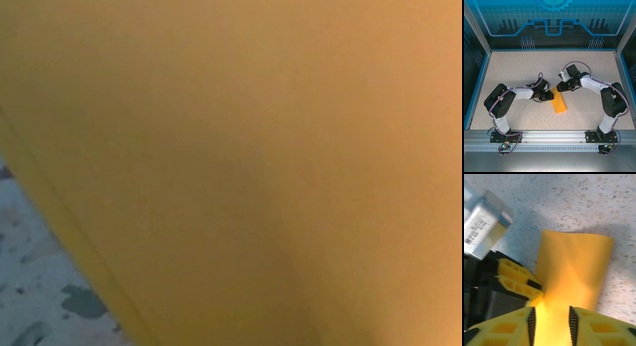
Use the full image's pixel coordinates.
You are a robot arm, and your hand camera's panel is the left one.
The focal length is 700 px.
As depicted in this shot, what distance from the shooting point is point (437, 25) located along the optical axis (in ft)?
0.275

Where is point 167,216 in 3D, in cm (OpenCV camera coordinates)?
(-0.7, 0.5, 7.7)

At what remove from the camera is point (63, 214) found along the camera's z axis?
7.3 cm

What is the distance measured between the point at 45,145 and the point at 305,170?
29mm

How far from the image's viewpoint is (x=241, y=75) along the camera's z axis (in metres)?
0.076

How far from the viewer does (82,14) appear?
69mm

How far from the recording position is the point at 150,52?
7.2cm

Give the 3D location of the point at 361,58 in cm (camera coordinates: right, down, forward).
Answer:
(1.5, -1.4, 8.1)

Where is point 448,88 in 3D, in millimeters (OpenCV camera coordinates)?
(28, -11, 87)

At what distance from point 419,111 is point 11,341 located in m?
0.053

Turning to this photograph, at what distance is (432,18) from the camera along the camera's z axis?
0.274ft

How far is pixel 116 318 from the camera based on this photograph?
78mm

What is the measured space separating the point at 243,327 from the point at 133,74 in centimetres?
3.3

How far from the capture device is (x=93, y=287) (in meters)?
0.077

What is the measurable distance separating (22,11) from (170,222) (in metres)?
0.026

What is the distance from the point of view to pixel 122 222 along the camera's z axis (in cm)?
7.6
